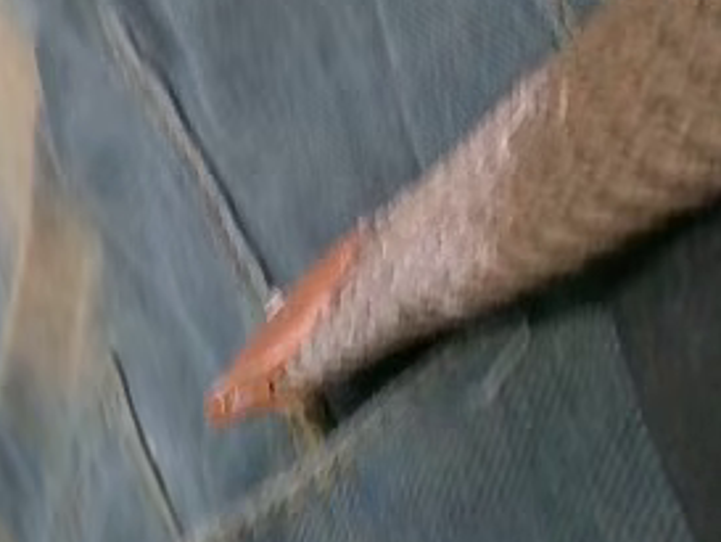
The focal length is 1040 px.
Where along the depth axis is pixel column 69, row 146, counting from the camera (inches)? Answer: Somewhere near 9 in.
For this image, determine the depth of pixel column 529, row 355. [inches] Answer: The depth is 4 in.
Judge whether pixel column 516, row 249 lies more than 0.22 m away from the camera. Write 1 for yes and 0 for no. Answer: 0
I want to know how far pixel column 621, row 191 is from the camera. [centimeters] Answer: The camera is 8 cm from pixel column 621, row 191.
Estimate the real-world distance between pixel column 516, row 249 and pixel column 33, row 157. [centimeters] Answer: That's roughly 21 cm.
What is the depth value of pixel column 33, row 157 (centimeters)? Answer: That's 27 cm.
